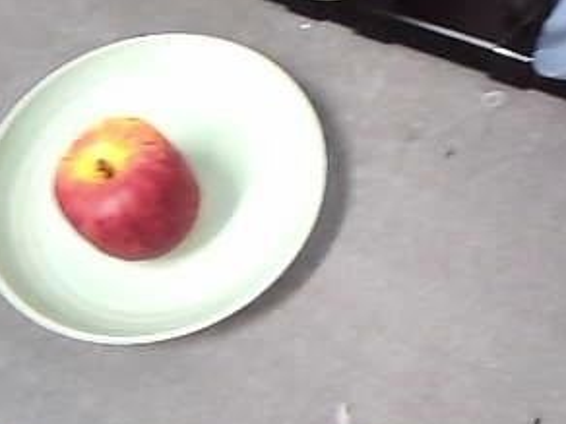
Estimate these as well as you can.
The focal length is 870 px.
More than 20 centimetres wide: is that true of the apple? no
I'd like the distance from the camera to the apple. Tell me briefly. 43.9 centimetres from the camera.
